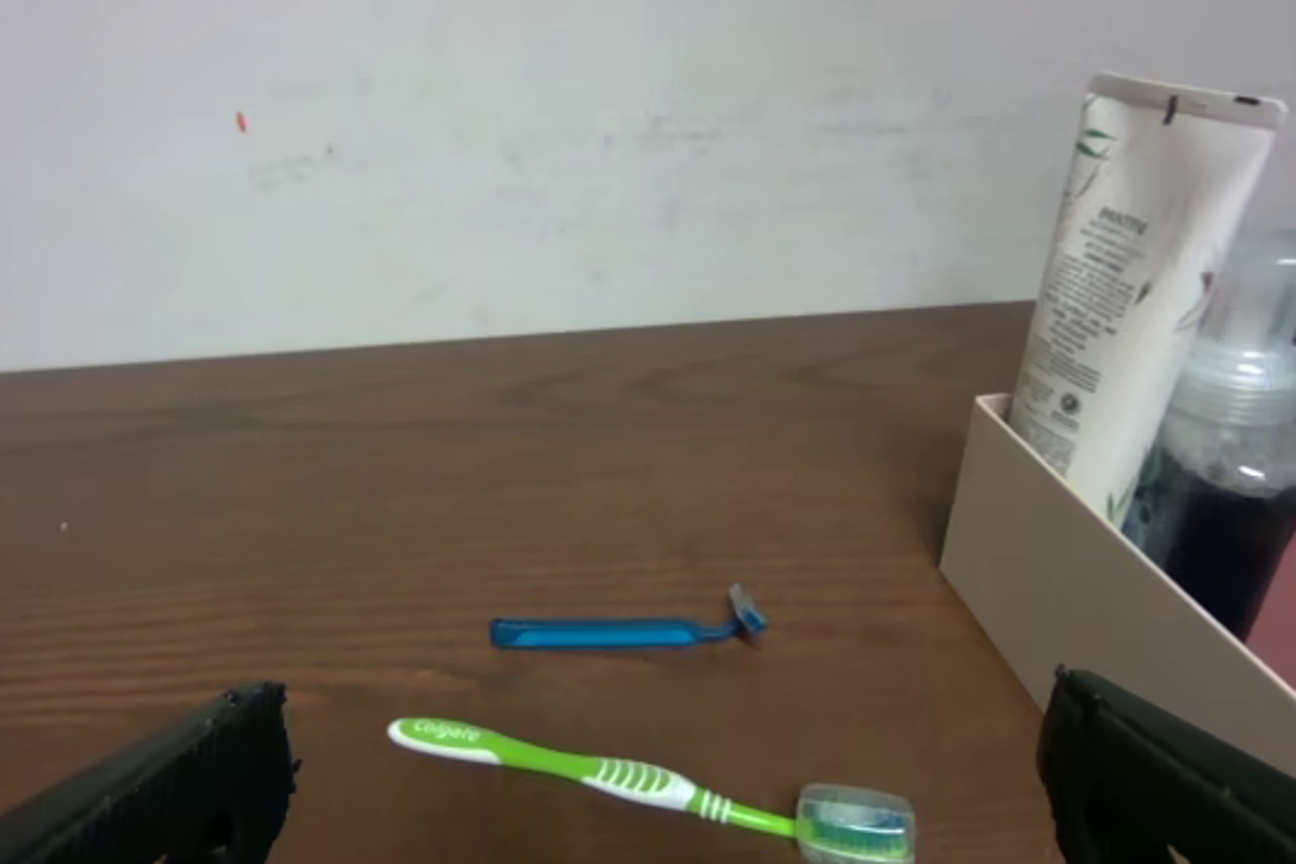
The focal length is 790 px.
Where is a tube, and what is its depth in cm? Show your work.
Position in the image: (1173, 141)
Edge pixels: (1043, 458), (1191, 89)
Size in pixels = √((1191 − 1043)² + (458 − 89)²) = 398 px
Real size ≈ 12.7 cm
Distance from the camera = focal length × real size ÷ size in pixels = 790 × 12.7 ÷ 398 = 25.2 cm
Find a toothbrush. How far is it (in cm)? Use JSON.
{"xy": [850, 826], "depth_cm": 24.8}
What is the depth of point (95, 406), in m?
0.537
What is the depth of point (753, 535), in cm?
39.6
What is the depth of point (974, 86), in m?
0.548
